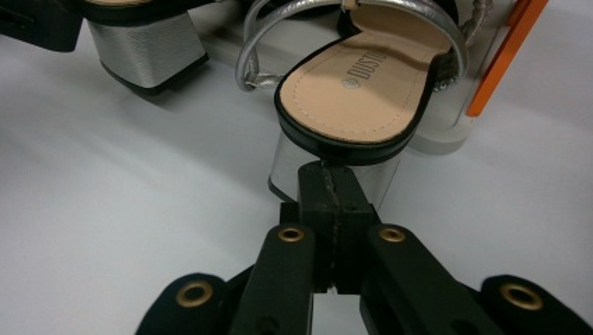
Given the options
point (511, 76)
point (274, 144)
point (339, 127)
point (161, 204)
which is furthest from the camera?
point (511, 76)

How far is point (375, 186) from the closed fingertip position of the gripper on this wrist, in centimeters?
2.1

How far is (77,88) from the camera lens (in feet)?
0.70

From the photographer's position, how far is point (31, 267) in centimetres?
14.6

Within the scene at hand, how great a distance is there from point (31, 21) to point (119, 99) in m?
0.07

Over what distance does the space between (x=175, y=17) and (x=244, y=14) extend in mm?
93

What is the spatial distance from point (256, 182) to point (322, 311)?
0.07 metres

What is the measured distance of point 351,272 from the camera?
7.5 centimetres

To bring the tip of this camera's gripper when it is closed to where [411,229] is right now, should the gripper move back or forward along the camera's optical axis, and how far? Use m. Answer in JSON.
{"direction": "forward", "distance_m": 0.042}

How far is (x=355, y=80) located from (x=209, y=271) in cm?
10.8

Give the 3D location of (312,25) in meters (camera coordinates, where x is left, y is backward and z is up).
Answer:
(-0.013, -0.236, 0.110)

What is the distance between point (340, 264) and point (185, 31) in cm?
16.4

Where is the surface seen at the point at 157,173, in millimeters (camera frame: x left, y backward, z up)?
(79, -174, -4)

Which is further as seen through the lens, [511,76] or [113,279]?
[511,76]

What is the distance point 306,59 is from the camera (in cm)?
12.8

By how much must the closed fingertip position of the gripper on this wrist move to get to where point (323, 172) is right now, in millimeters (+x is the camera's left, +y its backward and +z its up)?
(1, 22, 5)

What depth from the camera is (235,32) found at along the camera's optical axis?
0.761ft

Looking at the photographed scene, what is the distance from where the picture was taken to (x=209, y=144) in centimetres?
18.5

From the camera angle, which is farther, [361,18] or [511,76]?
[511,76]

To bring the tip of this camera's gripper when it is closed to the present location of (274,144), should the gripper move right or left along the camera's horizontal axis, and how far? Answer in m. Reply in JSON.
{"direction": "left", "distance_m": 0.022}

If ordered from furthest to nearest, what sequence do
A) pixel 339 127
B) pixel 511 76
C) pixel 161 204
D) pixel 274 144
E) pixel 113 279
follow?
pixel 511 76
pixel 274 144
pixel 161 204
pixel 113 279
pixel 339 127

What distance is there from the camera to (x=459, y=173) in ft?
0.56

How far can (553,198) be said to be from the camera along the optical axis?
163 mm

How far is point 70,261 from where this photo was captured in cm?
14.7

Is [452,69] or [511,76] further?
[511,76]

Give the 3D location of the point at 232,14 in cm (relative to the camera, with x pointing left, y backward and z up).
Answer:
(5.1, -24.7, 12.5)

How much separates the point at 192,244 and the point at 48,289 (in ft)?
0.22
